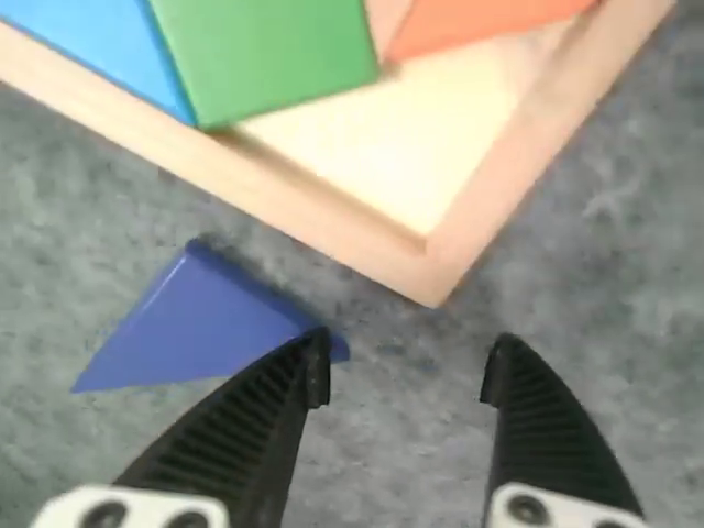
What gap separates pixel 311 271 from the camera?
0.390ft

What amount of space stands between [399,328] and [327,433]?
0.04 meters

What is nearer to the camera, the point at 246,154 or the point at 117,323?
the point at 246,154

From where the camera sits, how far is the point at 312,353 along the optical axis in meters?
0.12

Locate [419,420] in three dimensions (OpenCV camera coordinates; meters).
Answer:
(0.016, 0.044, 0.138)

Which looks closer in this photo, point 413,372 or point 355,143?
point 355,143

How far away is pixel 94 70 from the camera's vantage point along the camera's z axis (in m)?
0.09

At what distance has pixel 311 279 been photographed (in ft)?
0.39

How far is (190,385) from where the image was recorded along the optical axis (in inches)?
5.31

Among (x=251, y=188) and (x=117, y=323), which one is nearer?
(x=251, y=188)

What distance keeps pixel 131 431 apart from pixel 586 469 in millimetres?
120

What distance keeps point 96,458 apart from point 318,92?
4.93 inches

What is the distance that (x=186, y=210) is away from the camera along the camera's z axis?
0.369 feet

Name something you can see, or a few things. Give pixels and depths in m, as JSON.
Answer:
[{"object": "green square", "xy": [265, 44], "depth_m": 0.091}, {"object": "wooden tray", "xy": [529, 143], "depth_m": 0.098}, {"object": "dark blue triangle", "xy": [194, 329], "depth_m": 0.122}]

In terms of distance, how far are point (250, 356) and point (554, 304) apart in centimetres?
7.7

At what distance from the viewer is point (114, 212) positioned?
113 millimetres

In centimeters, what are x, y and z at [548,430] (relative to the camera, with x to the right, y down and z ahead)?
(3.4, 3.1, 9.1)

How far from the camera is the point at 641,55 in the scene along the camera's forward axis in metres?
0.10
